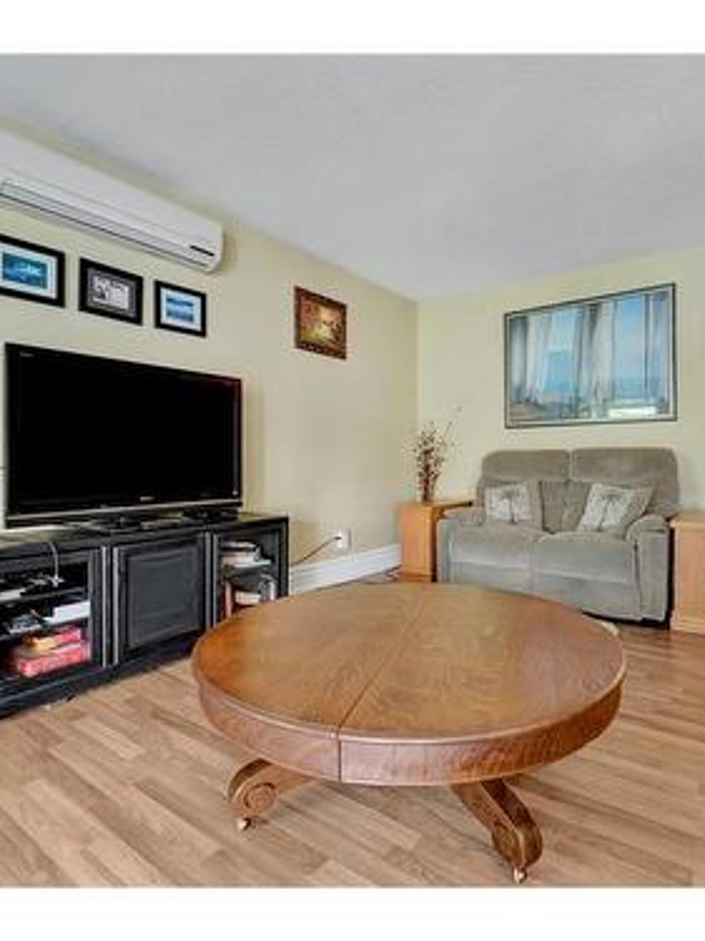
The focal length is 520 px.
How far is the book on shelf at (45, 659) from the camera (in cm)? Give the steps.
Edge pixels: (10, 663), (91, 655)
Physical size ≈ 28.8 cm
Size in pixels = √((91 − 10)² + (663 − 655)²) = 81 px
Depth = focal length × physical size / size in pixels = 520 × 28.8 / 81 = 184.9 cm
